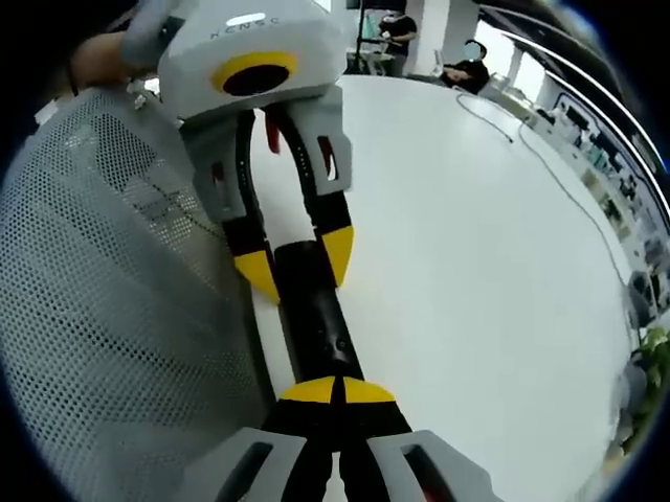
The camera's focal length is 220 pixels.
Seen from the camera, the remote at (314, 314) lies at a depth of 15.3 centimeters.
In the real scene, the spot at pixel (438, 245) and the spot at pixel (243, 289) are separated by 18.4 centimeters, point to point.
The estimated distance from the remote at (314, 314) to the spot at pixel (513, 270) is 21.4 centimeters.
